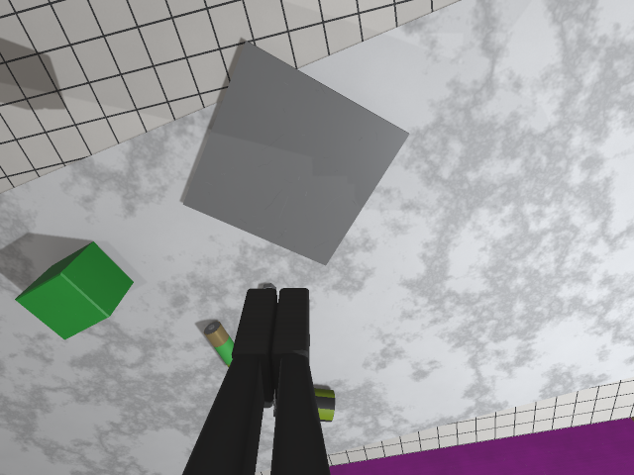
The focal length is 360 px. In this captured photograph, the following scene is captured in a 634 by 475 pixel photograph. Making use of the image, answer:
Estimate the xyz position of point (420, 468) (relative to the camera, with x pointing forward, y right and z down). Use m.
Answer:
(0.657, 0.187, 0.418)

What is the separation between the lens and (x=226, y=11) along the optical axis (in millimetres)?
188

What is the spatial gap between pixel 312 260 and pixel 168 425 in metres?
0.23

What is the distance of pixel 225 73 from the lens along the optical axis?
20.2 centimetres

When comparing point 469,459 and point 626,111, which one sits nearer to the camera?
point 626,111

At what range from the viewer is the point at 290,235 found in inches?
9.75

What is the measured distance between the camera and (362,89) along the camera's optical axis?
0.21 m

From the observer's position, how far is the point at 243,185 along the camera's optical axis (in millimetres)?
230

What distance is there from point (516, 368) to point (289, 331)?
1.030ft

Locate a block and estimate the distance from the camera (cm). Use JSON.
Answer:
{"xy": [76, 291], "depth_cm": 22.1}

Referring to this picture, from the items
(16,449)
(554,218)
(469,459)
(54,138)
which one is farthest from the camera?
(469,459)

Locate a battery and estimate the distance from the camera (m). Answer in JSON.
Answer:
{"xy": [220, 340], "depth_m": 0.278}

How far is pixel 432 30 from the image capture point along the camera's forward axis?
195 mm

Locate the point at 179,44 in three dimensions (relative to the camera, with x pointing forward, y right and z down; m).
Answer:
(0.195, -0.073, -0.104)

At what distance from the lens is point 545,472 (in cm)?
60.9

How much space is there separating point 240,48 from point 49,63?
0.10 m

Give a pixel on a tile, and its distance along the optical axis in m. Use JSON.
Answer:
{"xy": [290, 157], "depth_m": 0.222}

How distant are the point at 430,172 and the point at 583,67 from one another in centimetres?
10.0

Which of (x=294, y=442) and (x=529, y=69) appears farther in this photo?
(x=529, y=69)

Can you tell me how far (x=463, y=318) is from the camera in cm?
29.3
